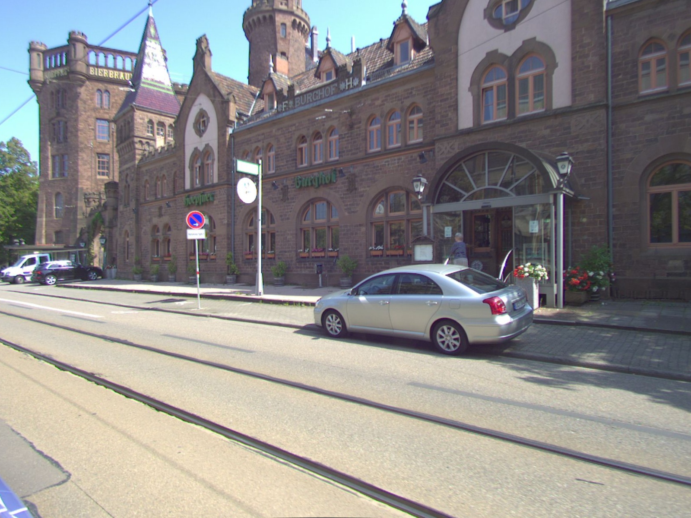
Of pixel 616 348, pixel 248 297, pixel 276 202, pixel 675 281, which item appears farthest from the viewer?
pixel 276 202

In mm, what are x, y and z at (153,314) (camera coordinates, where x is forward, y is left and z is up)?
(14284, 6515, -1823)

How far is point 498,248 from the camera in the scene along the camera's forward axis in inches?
553

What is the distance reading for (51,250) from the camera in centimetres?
3837

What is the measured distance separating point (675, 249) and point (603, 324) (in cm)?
464

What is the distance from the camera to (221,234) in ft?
74.5

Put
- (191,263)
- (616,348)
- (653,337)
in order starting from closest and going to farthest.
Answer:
1. (616,348)
2. (653,337)
3. (191,263)

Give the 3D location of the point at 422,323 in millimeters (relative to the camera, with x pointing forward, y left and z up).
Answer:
(7799, -1367, -1118)

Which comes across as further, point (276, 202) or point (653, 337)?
point (276, 202)

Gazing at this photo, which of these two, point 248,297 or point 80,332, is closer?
point 80,332

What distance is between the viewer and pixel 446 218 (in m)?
14.8

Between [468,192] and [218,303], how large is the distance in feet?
32.6

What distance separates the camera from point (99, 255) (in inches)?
1501

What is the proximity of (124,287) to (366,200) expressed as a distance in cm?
1683

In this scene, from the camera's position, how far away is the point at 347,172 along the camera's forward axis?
18020 mm

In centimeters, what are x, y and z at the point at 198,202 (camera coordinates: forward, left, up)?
(2365, 820, 307)

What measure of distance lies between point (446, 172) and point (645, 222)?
17.6 ft

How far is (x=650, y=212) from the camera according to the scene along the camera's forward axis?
473 inches

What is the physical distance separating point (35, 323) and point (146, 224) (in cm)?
1851

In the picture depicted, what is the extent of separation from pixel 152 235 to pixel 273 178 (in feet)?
40.8

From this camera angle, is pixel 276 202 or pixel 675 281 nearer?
pixel 675 281

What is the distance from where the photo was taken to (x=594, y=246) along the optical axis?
37.3ft

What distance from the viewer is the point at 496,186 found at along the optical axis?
38.8 feet
